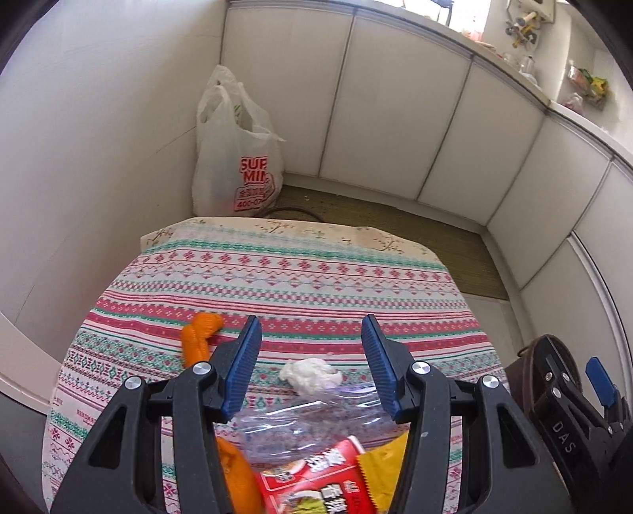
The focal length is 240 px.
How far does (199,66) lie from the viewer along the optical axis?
0.464 m

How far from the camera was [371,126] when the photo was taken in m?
0.697

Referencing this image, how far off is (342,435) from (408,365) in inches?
7.02

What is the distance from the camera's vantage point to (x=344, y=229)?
0.412 metres

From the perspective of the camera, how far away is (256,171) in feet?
2.166

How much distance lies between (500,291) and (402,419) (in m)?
1.013

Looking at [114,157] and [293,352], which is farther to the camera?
[114,157]

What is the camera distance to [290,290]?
31.1 cm

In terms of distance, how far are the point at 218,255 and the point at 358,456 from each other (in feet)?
0.982

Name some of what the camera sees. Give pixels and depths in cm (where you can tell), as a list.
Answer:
- red snack packet (317,480)
- black cable (293,211)
- patterned cloth-covered table (301,284): 31.9 cm
- crumpled white tissue (311,376): 21.6 cm
- clear plastic bottle (305,425)
- white plastic shopping bag (234,157): 60.6 cm

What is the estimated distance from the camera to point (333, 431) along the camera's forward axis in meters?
0.199

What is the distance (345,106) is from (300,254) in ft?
1.906

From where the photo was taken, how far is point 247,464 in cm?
15.4

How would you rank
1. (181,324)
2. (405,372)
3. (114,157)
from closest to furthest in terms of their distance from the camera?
(405,372) < (181,324) < (114,157)

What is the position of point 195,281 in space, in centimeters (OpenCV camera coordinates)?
(-15.3, 2.6, 29.3)

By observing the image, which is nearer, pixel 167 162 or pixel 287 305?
pixel 287 305

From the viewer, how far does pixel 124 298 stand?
26.4 cm

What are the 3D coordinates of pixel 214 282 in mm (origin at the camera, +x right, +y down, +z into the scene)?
(-126, 28, 298)
